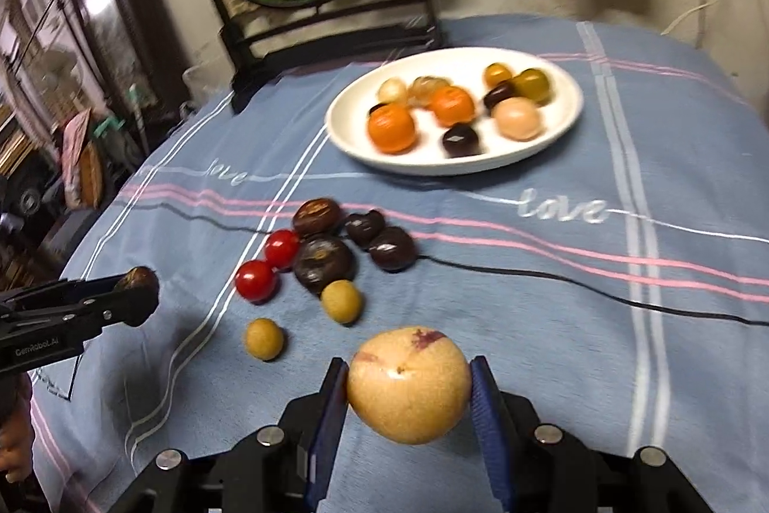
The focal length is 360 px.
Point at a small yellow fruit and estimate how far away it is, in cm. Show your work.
Position in the image: (342, 301)
Edges: (328, 284), (356, 318)
Size in pixels = √((356 − 328)² + (318 − 284)²) = 44 px
Actual size ≈ 2.8 cm
Distance = focal length × actual size ÷ size in pixels = 360 × 2.8 ÷ 44 = 22.9 cm
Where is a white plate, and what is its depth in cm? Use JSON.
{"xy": [462, 65], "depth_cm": 38.7}
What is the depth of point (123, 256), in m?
0.335
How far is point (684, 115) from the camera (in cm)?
27.0
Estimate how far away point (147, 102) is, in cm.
122.3
